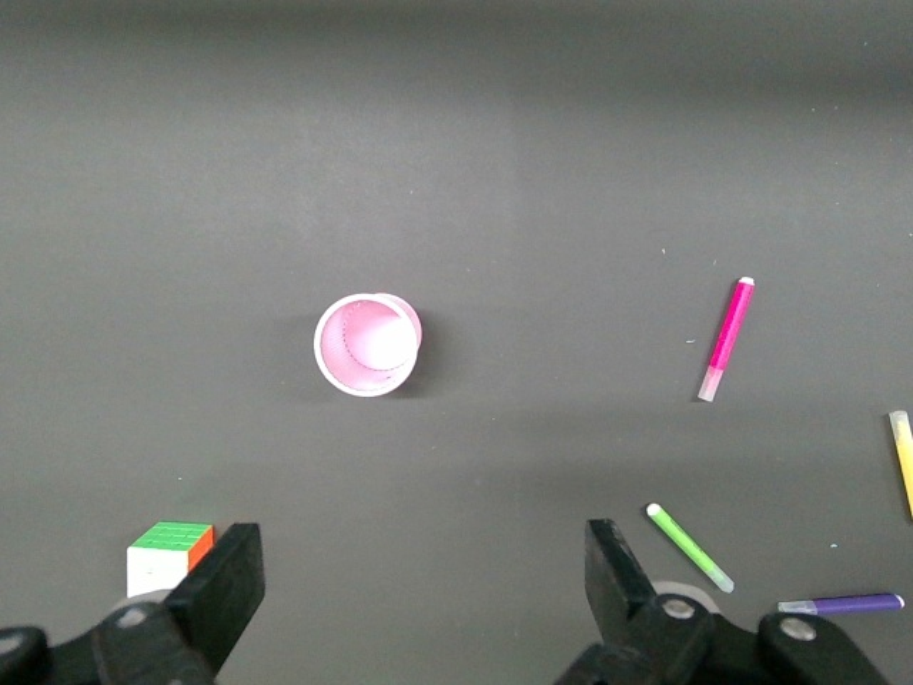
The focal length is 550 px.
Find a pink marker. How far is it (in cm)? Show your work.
Pixel: (725, 341)
Edges: (705, 399), (749, 277)
Span in the image = sqrt((749 - 705)^2 + (399 - 277)^2) = 130 px
Real span: about 13.2 cm
Distance = focal length * real span / span in the image = 550 * 13.2 / 130 = 55.8 cm
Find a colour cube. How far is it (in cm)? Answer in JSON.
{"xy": [170, 555], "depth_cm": 54.6}
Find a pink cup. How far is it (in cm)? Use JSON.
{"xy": [368, 346], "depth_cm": 56.8}
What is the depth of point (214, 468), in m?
0.59
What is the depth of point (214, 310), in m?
0.57
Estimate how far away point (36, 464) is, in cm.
59.3
